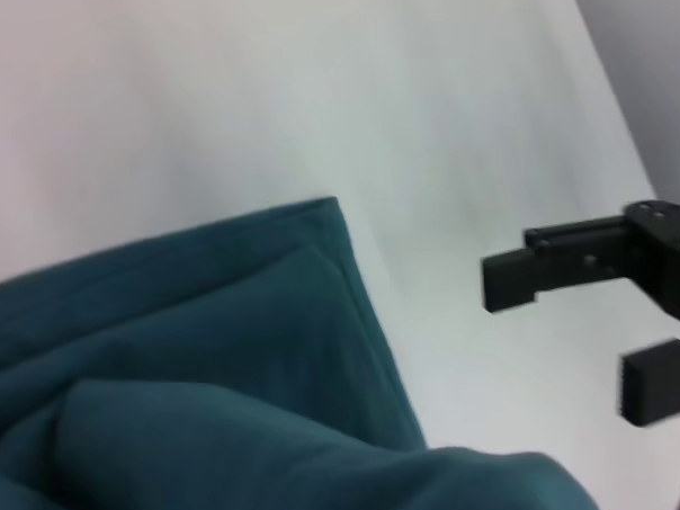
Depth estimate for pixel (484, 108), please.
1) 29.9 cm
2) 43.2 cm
2) 43.2 cm

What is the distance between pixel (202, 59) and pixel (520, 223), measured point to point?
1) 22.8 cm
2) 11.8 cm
1) 22.8 cm

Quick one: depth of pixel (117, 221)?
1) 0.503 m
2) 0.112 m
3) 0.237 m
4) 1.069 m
3) 0.237 m

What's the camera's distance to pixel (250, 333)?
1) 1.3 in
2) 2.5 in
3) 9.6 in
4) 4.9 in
3) 9.6 in

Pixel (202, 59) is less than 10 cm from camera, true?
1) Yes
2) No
2) No

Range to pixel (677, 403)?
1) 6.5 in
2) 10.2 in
1) 6.5 in

